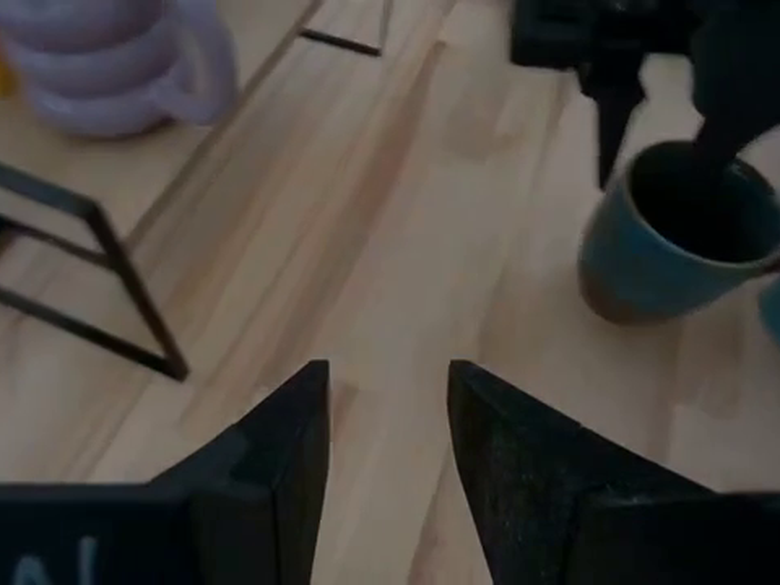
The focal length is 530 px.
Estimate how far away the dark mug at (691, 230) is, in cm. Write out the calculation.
Physical size ≈ 10.4 cm
Endpoints: (655, 146), (720, 295)
Size in the image = √((720 − 655)² + (295 − 146)²) = 163 px
Depth = focal length × physical size ÷ size in the image = 530 × 10.4 ÷ 163 = 33.8 cm
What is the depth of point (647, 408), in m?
0.37
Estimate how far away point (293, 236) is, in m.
0.43
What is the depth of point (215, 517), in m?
0.04
